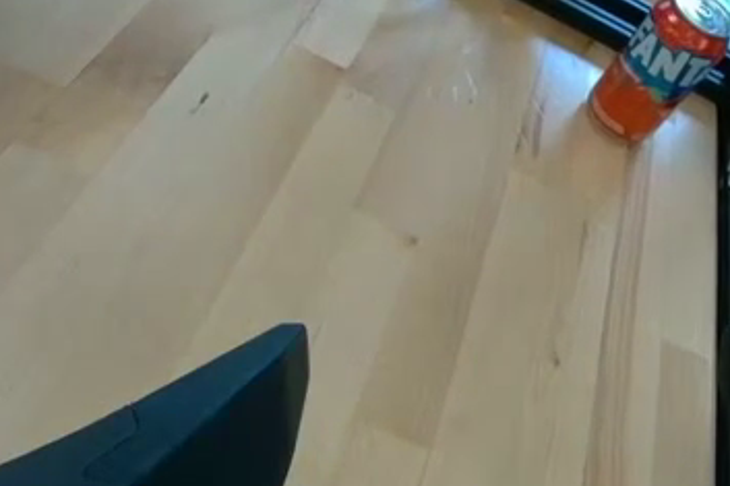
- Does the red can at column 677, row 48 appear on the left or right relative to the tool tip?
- Right
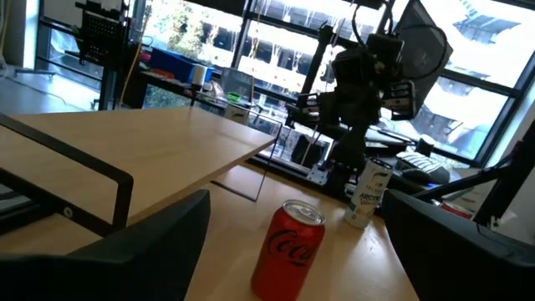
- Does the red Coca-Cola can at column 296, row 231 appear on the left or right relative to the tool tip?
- Right
